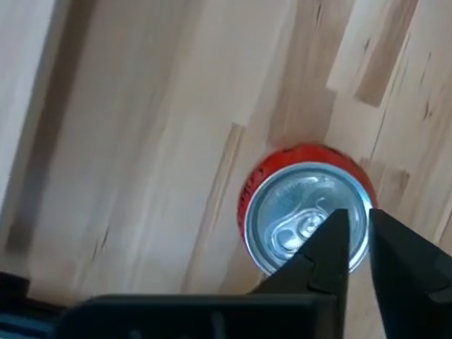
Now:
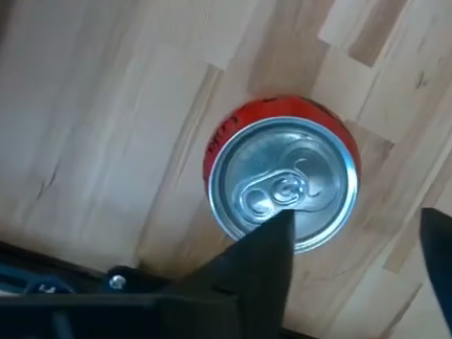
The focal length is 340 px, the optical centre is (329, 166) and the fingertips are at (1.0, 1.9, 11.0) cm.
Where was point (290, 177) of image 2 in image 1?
[313, 215]
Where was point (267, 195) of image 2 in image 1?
[295, 233]
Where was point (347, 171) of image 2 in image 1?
[364, 204]
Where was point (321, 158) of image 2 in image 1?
[339, 195]
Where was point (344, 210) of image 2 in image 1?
[365, 241]
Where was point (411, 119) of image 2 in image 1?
[423, 149]
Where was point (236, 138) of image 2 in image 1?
[264, 186]
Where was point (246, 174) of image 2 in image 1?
[275, 216]
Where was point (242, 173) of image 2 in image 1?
[271, 216]
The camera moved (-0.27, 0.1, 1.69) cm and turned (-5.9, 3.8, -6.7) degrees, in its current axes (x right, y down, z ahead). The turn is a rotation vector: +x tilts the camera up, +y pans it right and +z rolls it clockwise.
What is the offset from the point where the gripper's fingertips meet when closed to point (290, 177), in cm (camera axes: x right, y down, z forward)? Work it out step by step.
Match in image 1: (313, 215)
Lens distortion: small
Corrected for the turn = (313, 215) rotated by (5.9, -3.8, 6.7) degrees = (287, 176)
Shift in x = 287 − 290 = -3 px, too small to triangulate
Depth by eye ≈ 12.3 cm
Right of the camera = (x − centre x) × depth ÷ focal length = (290 − 329) × 12.3 ÷ 340 = -1.4 cm
Down from the camera = (y − centre y) × depth ÷ focal length = (177 − 166) × 12.3 ÷ 340 = 0.4 cm
From the fingertips = (right, down, depth) − fingertips = (-1.4, 0.4, 12.3) − (1.0, 1.9, 11.0) = (-2.4, -1.5, 1.3) cm
Between the fingers? no
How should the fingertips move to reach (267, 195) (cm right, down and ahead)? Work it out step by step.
Match in image 1: (295, 233)
Lens distortion: small
Corrected for the turn = (295, 233) rotated by (5.9, -3.8, 6.7) degrees = (267, 192)
Shift in y = 192 − 195 = -3 px, too small to triangulate
Depth by eye ≈ 12.3 cm
Right of the camera = (x − centre x) × depth ÷ focal length = (267 − 329) × 12.3 ÷ 340 = -2.2 cm
Down from the camera = (y − centre y) × depth ÷ focal length = (195 − 166) × 12.3 ÷ 340 = 1.0 cm
From the fingertips = (right, down, depth) − fingertips = (-2.2, 1.0, 12.3) − (1.0, 1.9, 11.0) = (-3.2, -0.9, 1.3) cm
Between the fingers? no
